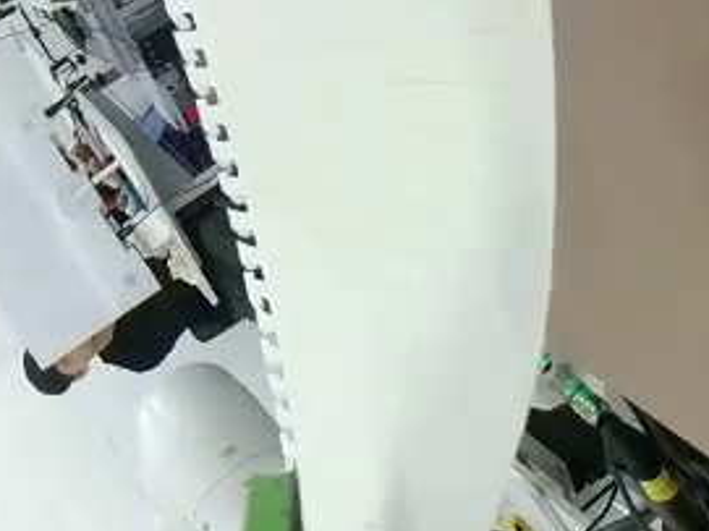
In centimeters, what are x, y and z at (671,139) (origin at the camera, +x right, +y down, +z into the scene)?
(12.0, -4.9, 34.6)

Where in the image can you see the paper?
(375, 187)

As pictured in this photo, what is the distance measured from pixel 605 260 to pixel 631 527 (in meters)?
0.630

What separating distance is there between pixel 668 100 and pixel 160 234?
2193mm

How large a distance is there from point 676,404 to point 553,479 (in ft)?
2.026

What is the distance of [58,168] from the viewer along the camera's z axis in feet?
7.866

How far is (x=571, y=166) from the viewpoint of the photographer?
426 millimetres

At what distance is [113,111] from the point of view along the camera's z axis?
244.0 centimetres

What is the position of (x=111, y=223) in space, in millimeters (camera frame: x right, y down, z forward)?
(-631, -111, 2412)

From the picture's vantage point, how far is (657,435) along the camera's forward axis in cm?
78.9

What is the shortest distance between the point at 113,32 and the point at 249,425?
5.630ft

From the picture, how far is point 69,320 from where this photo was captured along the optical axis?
92.00 inches

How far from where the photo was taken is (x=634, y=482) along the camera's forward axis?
0.790m

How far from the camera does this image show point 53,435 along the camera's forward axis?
9.711 ft

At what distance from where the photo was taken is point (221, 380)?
82.2cm
